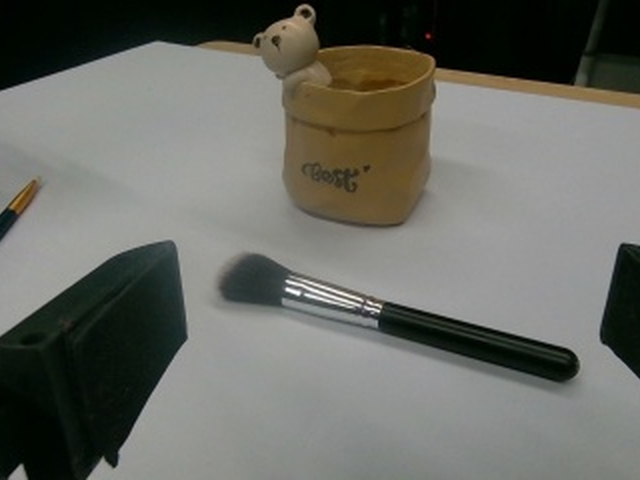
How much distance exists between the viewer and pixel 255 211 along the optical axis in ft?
0.867

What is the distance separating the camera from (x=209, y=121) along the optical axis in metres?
0.384

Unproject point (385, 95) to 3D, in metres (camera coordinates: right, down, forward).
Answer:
(0.029, -0.064, 0.189)

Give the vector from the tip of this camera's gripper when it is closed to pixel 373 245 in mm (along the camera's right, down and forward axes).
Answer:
(11, -4, 116)

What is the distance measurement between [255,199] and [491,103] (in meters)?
0.223

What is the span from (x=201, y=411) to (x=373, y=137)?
0.446 feet

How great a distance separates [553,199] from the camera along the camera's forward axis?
0.241 meters

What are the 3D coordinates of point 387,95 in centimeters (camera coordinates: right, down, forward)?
(3.0, -6.4, 18.9)

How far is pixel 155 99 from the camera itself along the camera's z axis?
0.437 metres

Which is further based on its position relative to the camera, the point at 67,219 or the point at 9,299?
the point at 67,219

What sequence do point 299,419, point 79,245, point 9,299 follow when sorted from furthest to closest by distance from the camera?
point 79,245
point 9,299
point 299,419

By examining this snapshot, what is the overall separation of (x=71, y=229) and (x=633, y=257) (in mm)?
283

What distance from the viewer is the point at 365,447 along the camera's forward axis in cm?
14.5

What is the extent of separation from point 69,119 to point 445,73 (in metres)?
0.381

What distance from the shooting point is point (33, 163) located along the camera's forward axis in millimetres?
348

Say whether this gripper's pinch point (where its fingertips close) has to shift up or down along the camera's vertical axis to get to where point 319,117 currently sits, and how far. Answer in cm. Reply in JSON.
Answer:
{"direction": "up", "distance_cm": 6.4}

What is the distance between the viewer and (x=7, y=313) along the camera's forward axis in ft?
0.717

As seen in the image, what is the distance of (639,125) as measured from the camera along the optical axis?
0.304 meters

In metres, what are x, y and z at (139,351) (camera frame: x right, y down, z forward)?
(-0.029, 0.018, 0.073)

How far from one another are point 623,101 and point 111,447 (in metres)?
0.471

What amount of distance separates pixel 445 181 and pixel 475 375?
14.2cm

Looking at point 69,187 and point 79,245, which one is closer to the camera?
point 79,245

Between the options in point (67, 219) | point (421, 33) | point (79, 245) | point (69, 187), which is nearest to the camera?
point (79, 245)

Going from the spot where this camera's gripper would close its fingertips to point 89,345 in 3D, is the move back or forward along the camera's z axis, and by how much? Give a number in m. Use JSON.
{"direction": "back", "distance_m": 0.050}

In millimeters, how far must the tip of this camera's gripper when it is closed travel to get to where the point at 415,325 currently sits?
66

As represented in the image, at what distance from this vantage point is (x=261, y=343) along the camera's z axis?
18.5 cm

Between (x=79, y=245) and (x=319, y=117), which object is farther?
(x=79, y=245)
